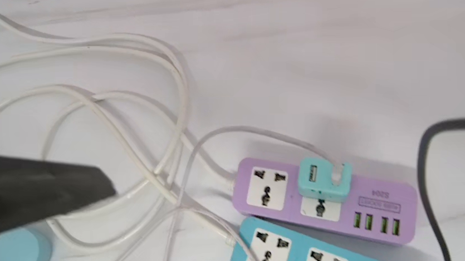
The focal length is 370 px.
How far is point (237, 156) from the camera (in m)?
0.386
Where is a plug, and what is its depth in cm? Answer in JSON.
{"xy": [323, 183], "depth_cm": 29.2}
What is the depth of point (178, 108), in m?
0.413
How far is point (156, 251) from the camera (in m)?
0.376
